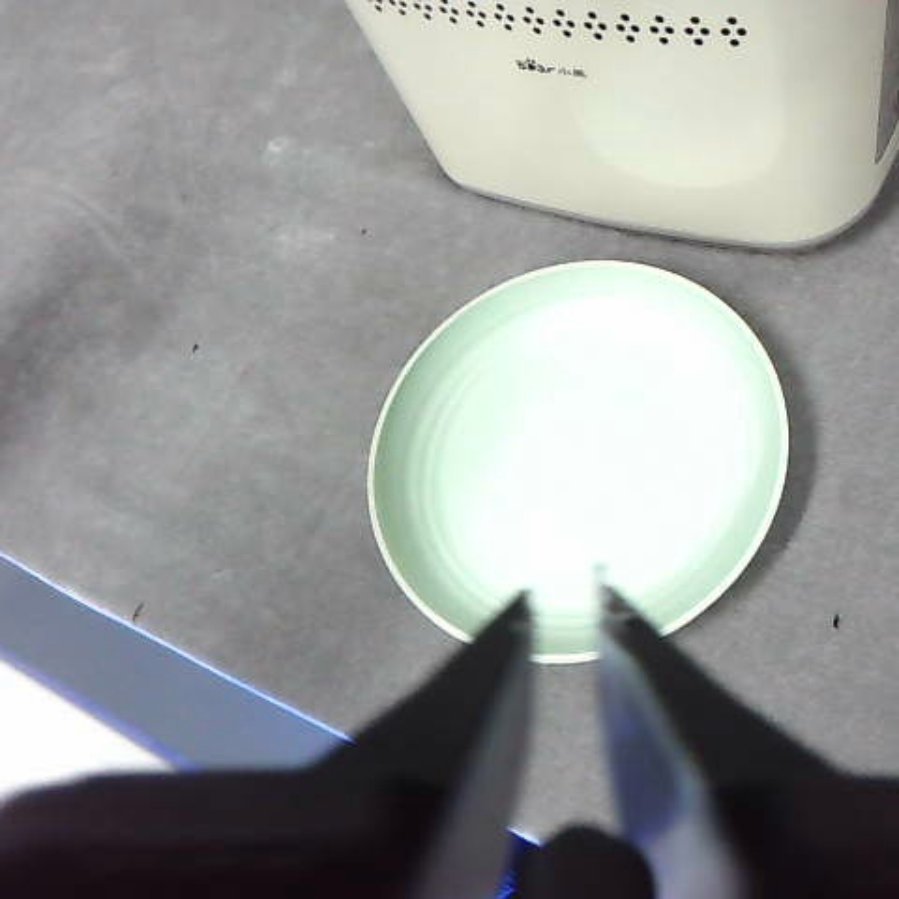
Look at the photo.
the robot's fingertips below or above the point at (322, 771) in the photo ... Above.
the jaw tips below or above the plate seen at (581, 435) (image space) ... Below.
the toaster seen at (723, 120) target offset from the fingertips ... Right 2.5 in; up 2.8 in; forward 9.8 in.
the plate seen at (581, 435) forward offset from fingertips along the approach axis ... 10.7 in.
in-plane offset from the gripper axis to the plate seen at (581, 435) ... Right 0.3 in; down 2.8 in.
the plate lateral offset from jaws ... Right 0.3 in.
